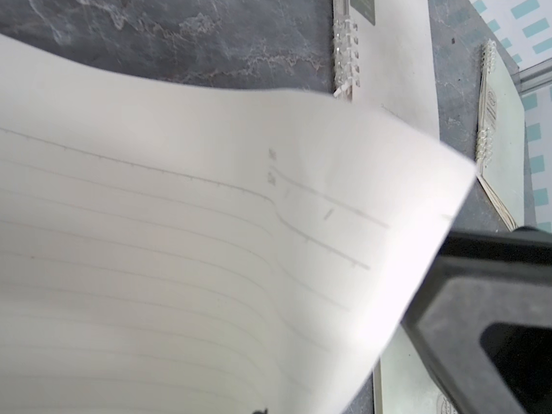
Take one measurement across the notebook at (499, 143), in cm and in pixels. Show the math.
Physical span ~ 22.5 cm
Endpoints: (499, 215), (501, 58)
Span in pixels = sqrt((501 - 499)**2 + (215 - 58)**2) = 157 px
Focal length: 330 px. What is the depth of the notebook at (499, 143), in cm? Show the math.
Depth = focal length * physical span / span in pixels = 330 * 22.5 / 157 = 47.3 cm
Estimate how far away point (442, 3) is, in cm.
37.3
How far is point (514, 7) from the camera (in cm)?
48.1
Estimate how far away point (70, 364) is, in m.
0.11
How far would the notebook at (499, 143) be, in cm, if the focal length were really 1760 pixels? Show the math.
Depth = focal length * physical span / span in pixels = 1760 * 22.5 / 157 = 252.2 cm
